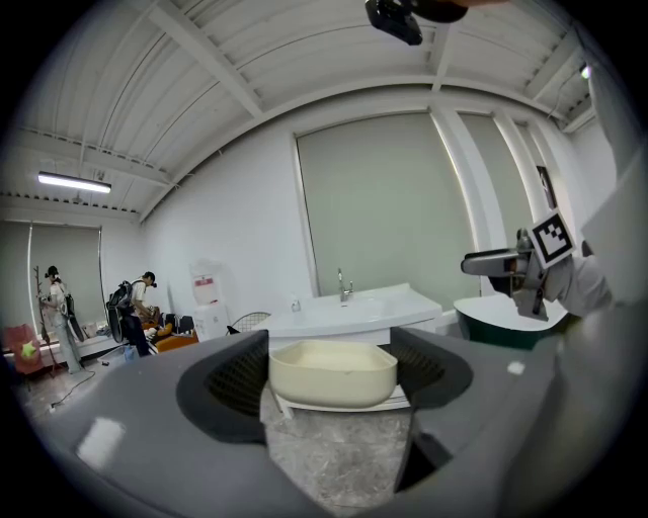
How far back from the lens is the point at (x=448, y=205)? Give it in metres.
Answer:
1.112 metres, roughly.
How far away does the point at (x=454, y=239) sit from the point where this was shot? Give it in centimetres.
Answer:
Depth: 110.7 centimetres.
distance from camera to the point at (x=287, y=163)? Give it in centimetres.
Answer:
The depth is 128.7 centimetres.
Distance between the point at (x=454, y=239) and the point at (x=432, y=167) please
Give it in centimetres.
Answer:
Somewhere around 69.6 centimetres.
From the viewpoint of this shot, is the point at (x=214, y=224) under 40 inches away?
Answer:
No.
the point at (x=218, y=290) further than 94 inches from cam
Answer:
No.
